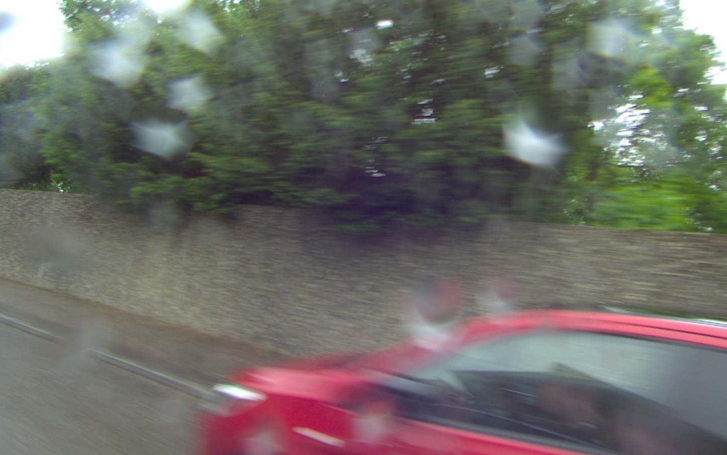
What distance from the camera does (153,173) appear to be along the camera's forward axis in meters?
9.47

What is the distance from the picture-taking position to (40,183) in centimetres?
1619

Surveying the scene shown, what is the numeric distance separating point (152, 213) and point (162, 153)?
5.05 feet

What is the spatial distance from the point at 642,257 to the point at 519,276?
1303 millimetres

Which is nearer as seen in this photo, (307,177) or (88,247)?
(307,177)

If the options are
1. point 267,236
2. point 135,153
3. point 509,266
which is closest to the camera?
point 509,266

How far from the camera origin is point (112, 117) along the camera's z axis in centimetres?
853

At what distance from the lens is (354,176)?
6.81m

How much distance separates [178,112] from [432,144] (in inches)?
189

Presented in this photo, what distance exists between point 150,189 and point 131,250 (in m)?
2.11

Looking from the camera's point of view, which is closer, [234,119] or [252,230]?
[234,119]

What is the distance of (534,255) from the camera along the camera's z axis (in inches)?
227

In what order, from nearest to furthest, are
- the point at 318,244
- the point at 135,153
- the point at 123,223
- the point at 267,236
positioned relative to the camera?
the point at 318,244
the point at 267,236
the point at 135,153
the point at 123,223

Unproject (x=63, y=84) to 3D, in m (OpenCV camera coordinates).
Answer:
(-4.94, -2.25, 8.59)

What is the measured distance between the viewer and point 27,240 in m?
12.4

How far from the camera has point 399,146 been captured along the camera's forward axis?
543cm

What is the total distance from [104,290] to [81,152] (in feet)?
9.22

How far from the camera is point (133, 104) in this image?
8.33m

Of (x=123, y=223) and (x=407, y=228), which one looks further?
(x=123, y=223)

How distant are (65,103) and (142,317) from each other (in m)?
3.81

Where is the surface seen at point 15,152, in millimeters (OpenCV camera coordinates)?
(-9810, -2023, 14608)

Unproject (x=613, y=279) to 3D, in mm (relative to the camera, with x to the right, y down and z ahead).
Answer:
(2684, 536, 5227)

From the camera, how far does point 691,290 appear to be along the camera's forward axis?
4828 millimetres
